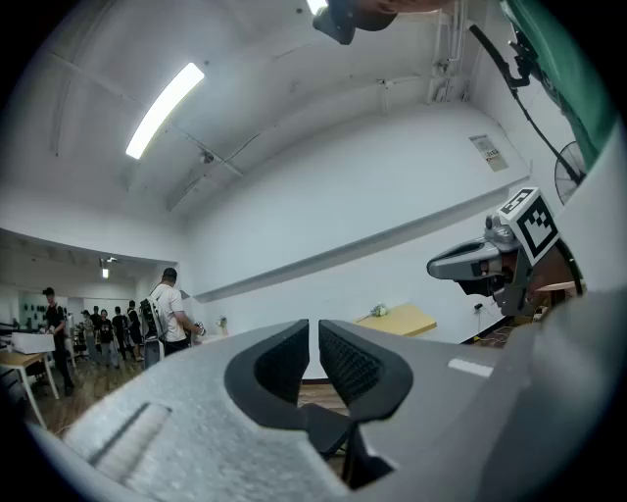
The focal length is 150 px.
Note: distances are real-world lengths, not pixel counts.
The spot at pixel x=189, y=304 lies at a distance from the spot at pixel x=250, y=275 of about 167 cm.
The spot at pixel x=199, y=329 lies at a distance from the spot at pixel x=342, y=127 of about 330 cm.
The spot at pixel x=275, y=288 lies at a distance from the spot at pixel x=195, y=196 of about 227 cm.
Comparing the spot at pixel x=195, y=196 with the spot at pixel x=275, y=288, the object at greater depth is the spot at pixel x=195, y=196.
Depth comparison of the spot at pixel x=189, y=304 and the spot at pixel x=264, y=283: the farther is the spot at pixel x=189, y=304.
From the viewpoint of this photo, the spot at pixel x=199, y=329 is 146 cm away.
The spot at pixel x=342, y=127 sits 173 cm from the camera.
